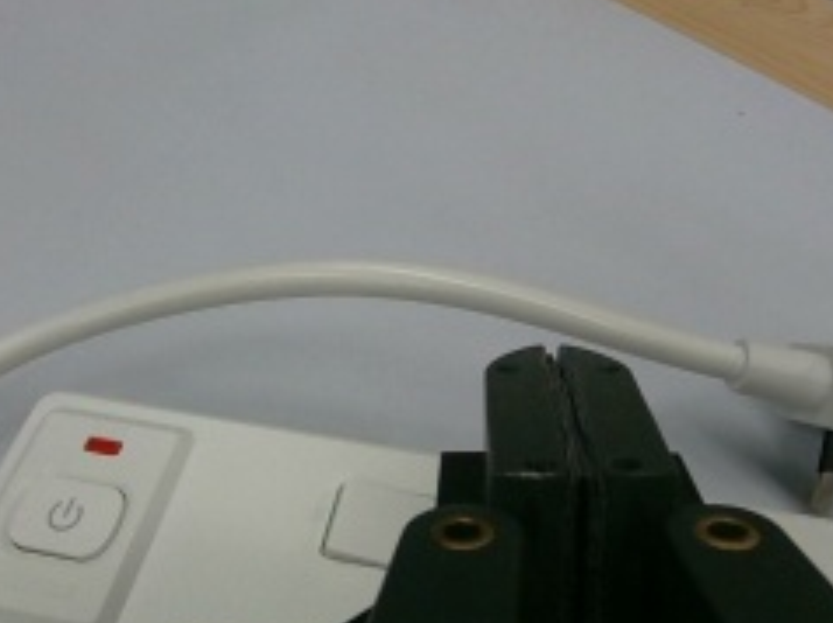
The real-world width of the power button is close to 1.3 centimeters.
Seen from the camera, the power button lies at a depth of 12.9 centimeters.
